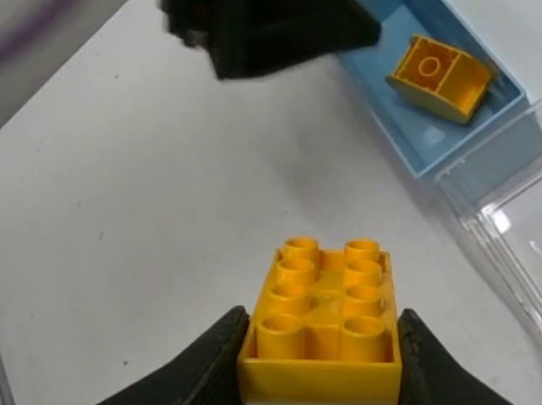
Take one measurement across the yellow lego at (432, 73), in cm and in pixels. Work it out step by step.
Real span ≈ 5.6 cm
Edge pixels: (403, 56), (480, 102)
Apparent span = √((480 − 403)² + (102 − 56)²) = 90 px
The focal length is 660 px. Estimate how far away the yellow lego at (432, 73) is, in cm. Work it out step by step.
Distance from the camera = focal length × real span ÷ apparent span = 660 × 5.6 ÷ 90 = 41.1 cm
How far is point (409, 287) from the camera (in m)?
0.426
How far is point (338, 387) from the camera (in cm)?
12.7
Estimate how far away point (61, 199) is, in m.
0.599
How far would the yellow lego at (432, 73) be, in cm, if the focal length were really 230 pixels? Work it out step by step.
Distance from the camera = focal length × real span ÷ apparent span = 230 × 5.6 ÷ 90 = 14.3 cm
